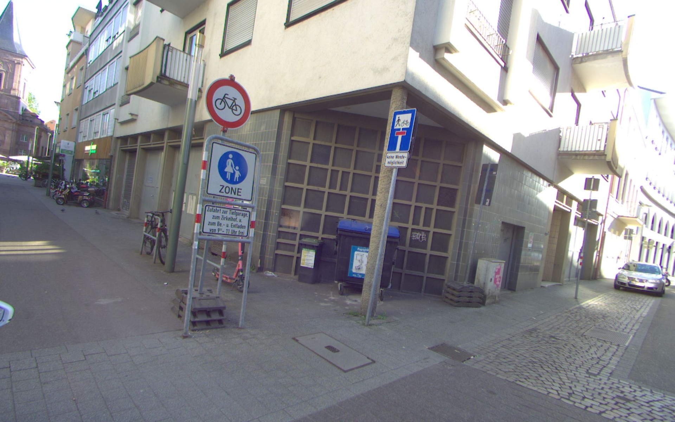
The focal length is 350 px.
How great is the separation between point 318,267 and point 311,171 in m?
2.08

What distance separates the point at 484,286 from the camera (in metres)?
7.89

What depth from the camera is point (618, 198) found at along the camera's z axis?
76.3 feet

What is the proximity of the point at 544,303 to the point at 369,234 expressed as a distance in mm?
6078

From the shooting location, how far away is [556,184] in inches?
472

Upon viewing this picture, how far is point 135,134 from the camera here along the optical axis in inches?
615

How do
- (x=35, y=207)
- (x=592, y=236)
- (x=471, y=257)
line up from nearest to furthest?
(x=471, y=257) → (x=35, y=207) → (x=592, y=236)

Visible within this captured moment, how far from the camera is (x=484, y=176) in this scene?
7.55m

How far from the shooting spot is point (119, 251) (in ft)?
26.6

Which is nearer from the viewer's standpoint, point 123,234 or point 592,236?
point 123,234

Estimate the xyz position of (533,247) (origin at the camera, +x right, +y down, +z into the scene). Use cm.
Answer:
(622, 83, 1112)

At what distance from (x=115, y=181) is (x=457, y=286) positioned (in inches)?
713

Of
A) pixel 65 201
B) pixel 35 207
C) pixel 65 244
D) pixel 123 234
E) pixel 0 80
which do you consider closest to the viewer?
pixel 65 244

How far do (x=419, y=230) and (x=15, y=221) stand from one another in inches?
473

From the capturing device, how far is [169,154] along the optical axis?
13109 mm

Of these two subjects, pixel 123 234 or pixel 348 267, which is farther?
pixel 123 234

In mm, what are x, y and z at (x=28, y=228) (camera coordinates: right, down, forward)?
(-8637, 213, 9643)

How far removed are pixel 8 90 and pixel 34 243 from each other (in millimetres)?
82389

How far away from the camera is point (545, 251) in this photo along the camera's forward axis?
1224 cm

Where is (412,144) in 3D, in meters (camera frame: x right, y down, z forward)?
(1.08, -1.07, 5.08)

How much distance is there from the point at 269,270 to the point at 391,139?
163 inches

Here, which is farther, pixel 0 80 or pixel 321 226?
pixel 0 80

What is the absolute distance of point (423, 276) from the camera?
7948 millimetres
